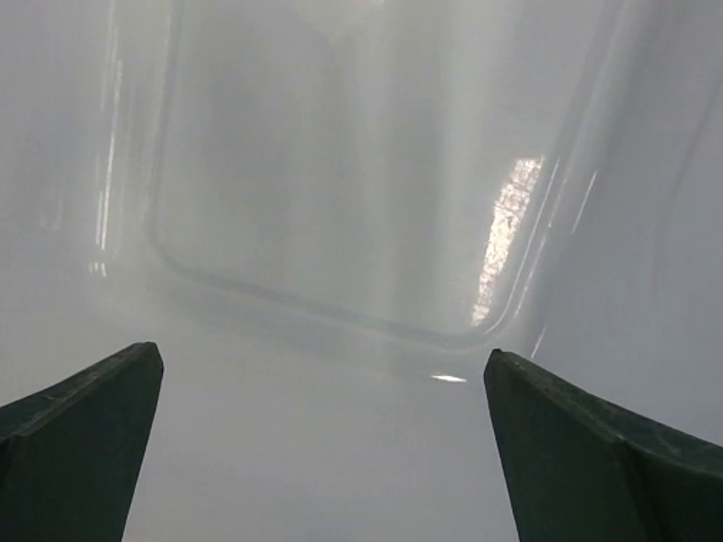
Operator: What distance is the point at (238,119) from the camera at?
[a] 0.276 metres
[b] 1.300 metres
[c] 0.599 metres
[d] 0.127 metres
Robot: a
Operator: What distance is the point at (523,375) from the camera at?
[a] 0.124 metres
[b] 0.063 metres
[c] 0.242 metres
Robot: a
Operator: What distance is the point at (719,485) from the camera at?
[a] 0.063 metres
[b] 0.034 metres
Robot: a
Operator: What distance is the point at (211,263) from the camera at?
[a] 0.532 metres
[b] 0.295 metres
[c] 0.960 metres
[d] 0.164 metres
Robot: b
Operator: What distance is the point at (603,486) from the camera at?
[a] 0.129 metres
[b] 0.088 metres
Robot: b
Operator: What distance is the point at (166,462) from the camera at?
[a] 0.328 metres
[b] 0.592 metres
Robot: a
